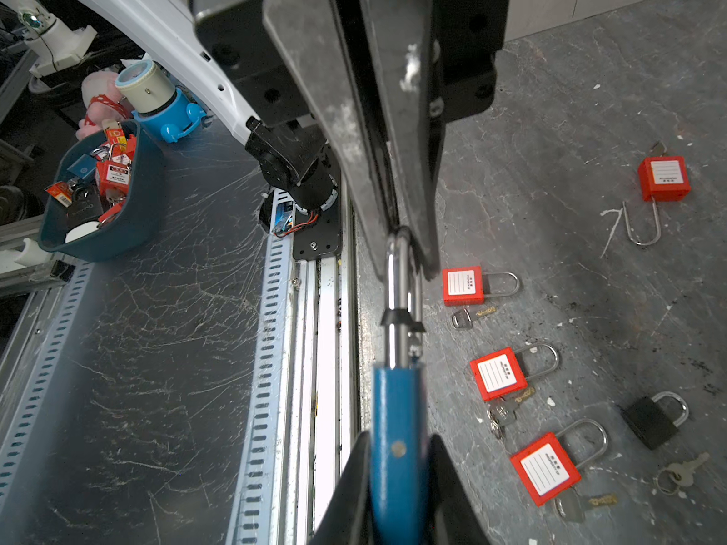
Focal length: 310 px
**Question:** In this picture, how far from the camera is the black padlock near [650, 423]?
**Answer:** 272 mm

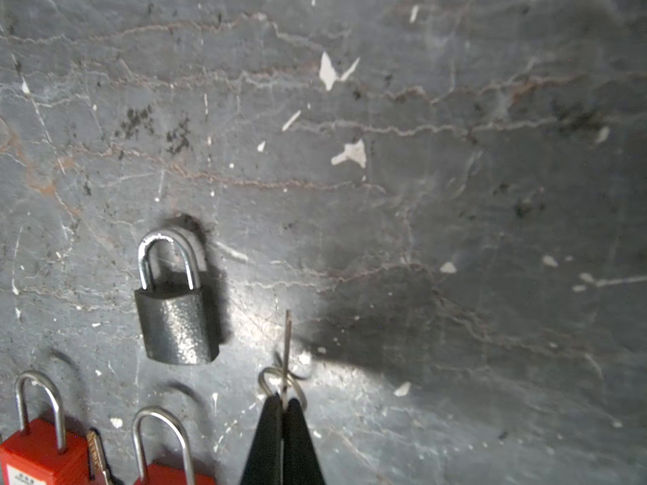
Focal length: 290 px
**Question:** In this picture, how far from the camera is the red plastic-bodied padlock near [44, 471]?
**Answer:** 144 mm

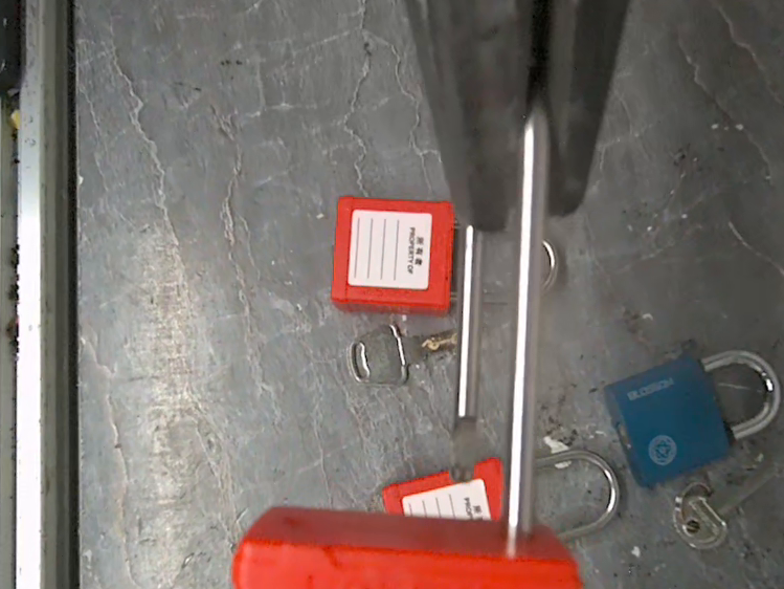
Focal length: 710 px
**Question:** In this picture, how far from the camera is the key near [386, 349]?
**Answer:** 281 mm

